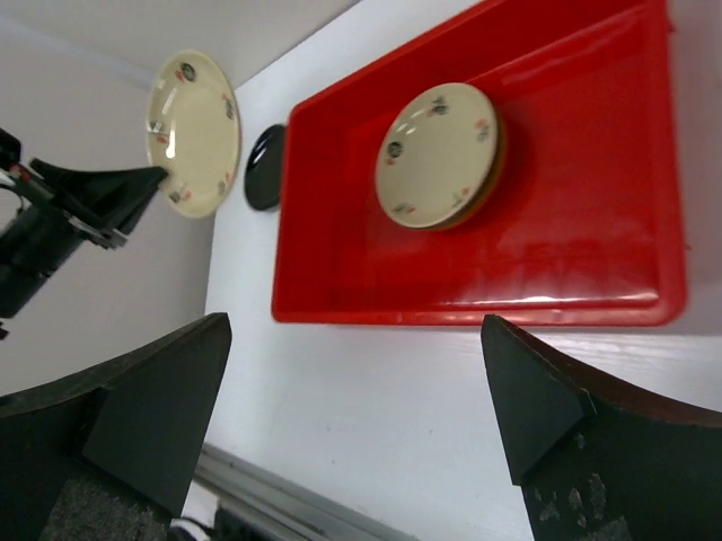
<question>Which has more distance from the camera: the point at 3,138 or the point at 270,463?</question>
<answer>the point at 270,463</answer>
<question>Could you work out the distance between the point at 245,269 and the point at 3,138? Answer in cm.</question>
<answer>39.3 centimeters</answer>
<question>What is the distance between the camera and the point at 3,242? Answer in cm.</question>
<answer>40.2 centimeters</answer>
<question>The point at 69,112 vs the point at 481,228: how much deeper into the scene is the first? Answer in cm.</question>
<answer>34.6 centimeters</answer>
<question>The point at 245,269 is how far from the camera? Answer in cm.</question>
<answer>77.4 centimeters</answer>
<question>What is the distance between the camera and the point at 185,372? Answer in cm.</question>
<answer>11.4 centimeters</answer>
